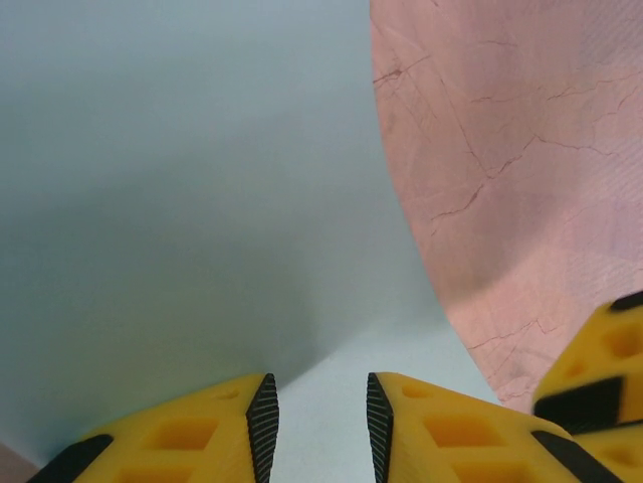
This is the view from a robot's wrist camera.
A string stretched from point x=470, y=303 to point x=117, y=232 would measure 12 centimeters.
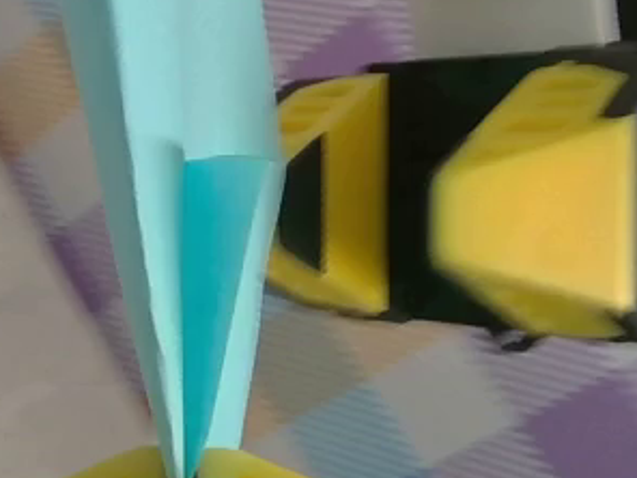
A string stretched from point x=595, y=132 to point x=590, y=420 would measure 63 centimeters.
